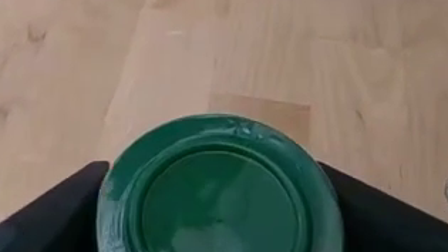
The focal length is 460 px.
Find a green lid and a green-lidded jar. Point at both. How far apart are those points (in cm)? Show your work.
Green lid: at (130, 221), depth: about 8.0 cm
Green-lidded jar: at (219, 231), depth: about 8.0 cm
Gap in the image plane: about 1.6 cm
Depth gap = 8.0 - 8.0 = 0.0 cm
Distance = sqrt(gap in the image plane^2 + depth gap^2) = sqrt(1.6^2 + 0.0^2) = 1.6 cm
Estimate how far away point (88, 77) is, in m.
0.233
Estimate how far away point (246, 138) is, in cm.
8.8
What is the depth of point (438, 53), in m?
0.238
